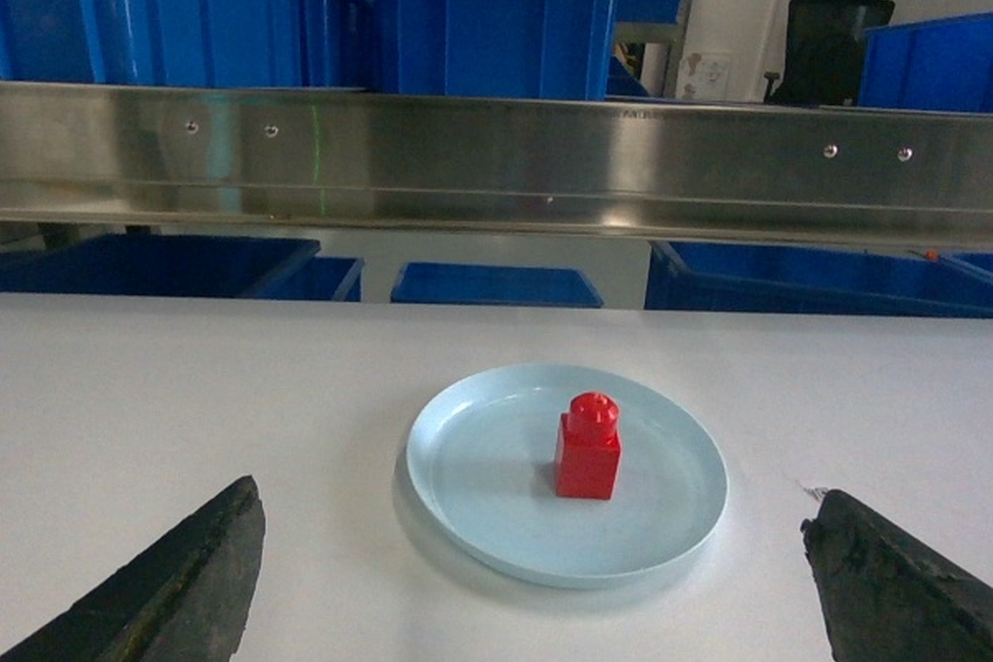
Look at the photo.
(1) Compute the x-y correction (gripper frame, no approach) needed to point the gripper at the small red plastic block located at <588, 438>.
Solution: right: 4.6 cm, down: 14.4 cm
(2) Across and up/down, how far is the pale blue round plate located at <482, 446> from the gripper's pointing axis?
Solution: left: 1.0 cm, down: 18.1 cm
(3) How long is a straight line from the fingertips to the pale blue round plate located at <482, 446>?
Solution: roughly 30.3 cm
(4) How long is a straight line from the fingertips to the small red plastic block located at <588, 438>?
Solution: roughly 25.4 cm
